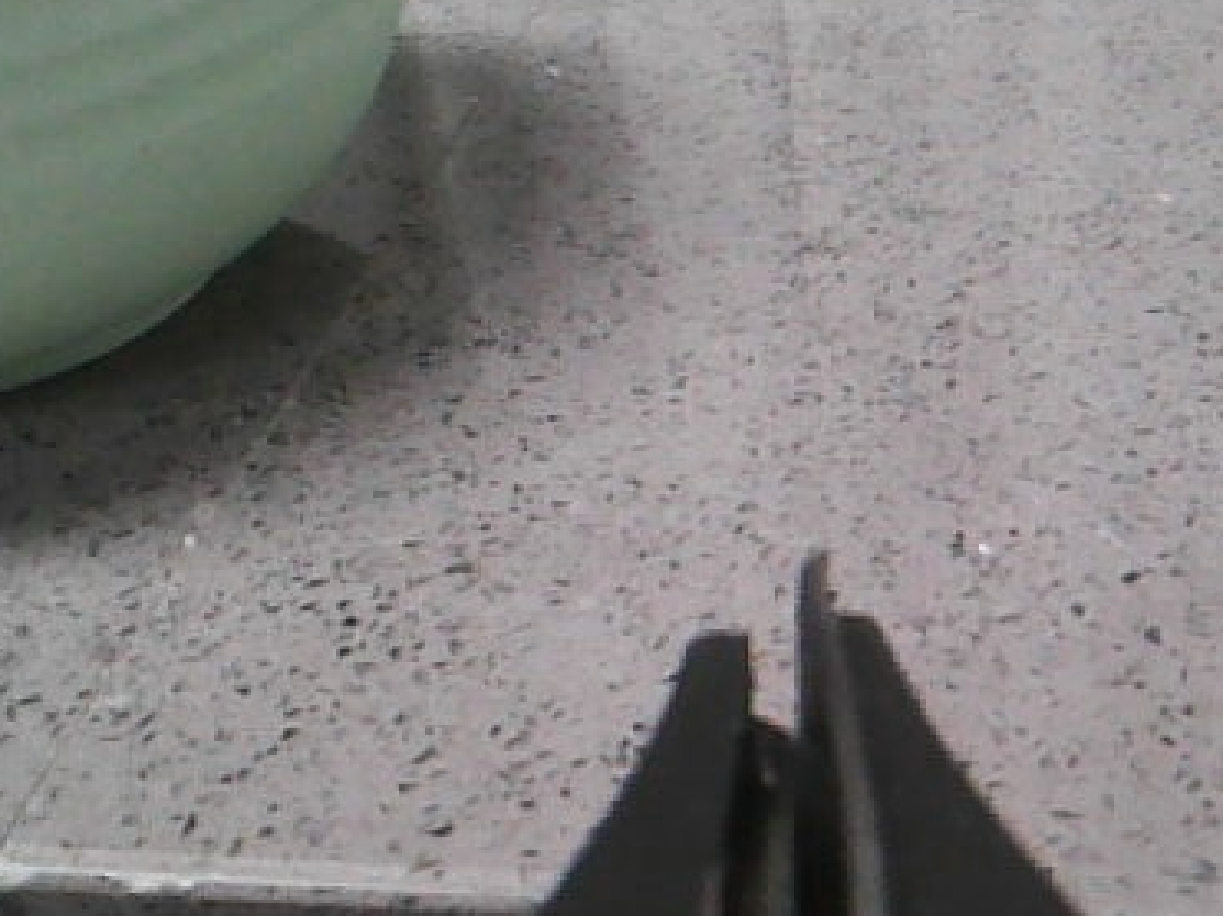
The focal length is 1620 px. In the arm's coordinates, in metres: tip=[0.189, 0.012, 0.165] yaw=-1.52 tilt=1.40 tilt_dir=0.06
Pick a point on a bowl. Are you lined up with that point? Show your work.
Bowl: at (28, 1)
Spot straight below the gripper: below the image
Error right in the image: about -0.095 m
Error up in the image: about 0.116 m
Image right, in the arm's axes = (cos(yaw), sin(yaw)) = (cos(-1.52), sin(-1.52)) = (0.051, -0.999)
Image up, in the arm's axes = (-sin(yaw), cos(yaw)) = (0.999, 0.051)
Move = error right * image right + error up * image up = -0.095 * (0.051, -0.999) + 0.116 * (0.999, 0.051) = (0.111, 0.101) m
Target = tip + move = (0.189, 0.012) + (0.111, 0.101) = (0.300, 0.113) m
Length of the move = sqrt(0.111^2 + 0.101^2) = 0.150 m
Lined up (within 0.02 m)? 0.150 >= 0.02, so no
